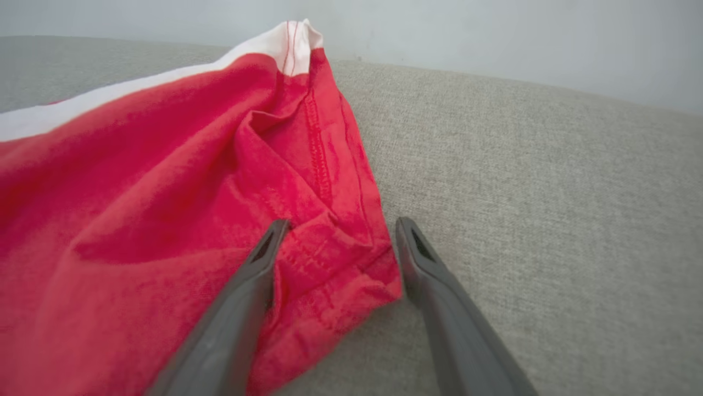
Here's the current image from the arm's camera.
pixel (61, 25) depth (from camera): 47.2 cm.
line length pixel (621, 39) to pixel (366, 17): 26.9 cm.
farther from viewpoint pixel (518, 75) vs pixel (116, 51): Pixel (518, 75).
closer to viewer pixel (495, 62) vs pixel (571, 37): Pixel (571, 37).
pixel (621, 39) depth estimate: 25.2 cm.
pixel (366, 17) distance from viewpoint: 31.7 cm.
